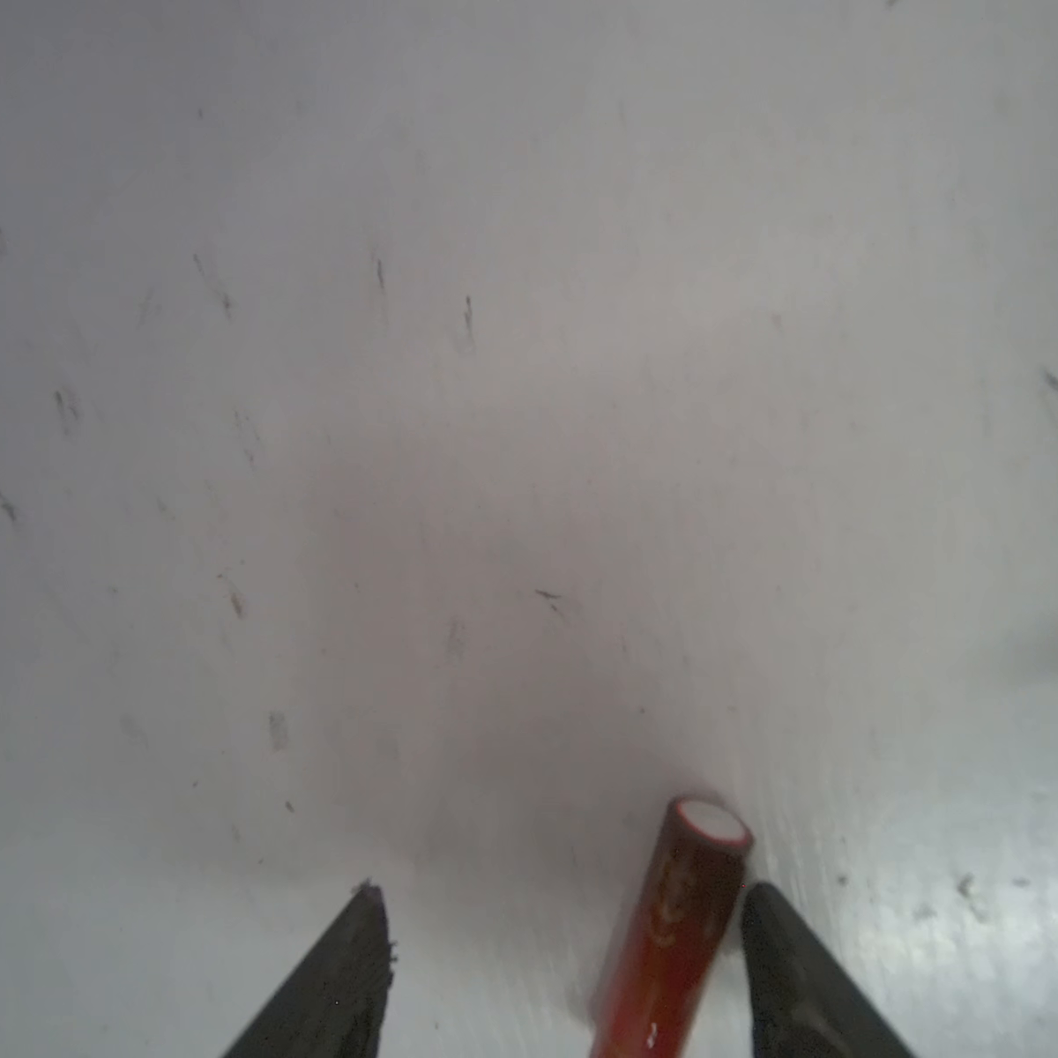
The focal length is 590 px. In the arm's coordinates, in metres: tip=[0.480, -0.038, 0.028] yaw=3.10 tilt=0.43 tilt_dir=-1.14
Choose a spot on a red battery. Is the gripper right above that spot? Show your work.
Red battery: pixel (694, 879)
Where the gripper would land: (528, 845)
Gap right in the image: about 0.028 m
Gap up in the image: about 0.005 m (as if seen from straight overhead; perspective puts the point's pixel below the landing spot)
Image right, in the arm's axes = (cos(yaw), sin(yaw)) = (cos(3.10), sin(3.10)) = (-0.999, 0.042)
Image up, in the arm's axes = (-sin(yaw), cos(yaw)) = (-0.042, -0.999)
Move = gap right * image right + gap up * image up = 0.028 * (-0.999, 0.042) + 0.005 * (-0.042, -0.999) = (-0.028, -0.004) m
New position = tip + move = (0.480, -0.038) + (-0.028, -0.004) = (0.452, -0.042) m
Length of the move = sqrt((-0.028)^2 + (-0.004)^2) = 0.028 m
Lined up (within 0.02 m)? 0.028 >= 0.02, so no
